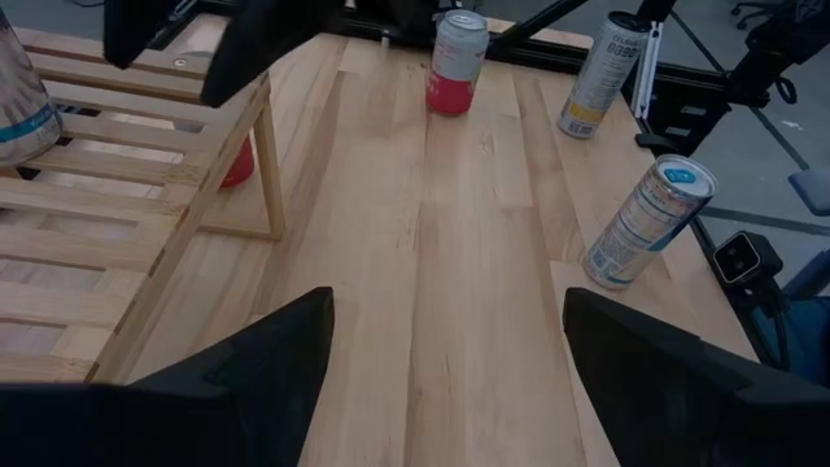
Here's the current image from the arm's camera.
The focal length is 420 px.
<question>Checking alignment with the blue-and-silver beverage can at 30,118: does the arm go left or right? Answer in JSON.</question>
<answer>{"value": "left"}</answer>
<question>What advance is still needed to bring the fingertips level with the blue-and-silver beverage can at 30,118? [mm] Answer in JSON.</question>
<answer>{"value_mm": 116}</answer>
<question>Going by the picture from the wrist, should the gripper shift up or shift down to point at the blue-and-silver beverage can at 30,118? Answer in JSON.</question>
<answer>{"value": "up"}</answer>
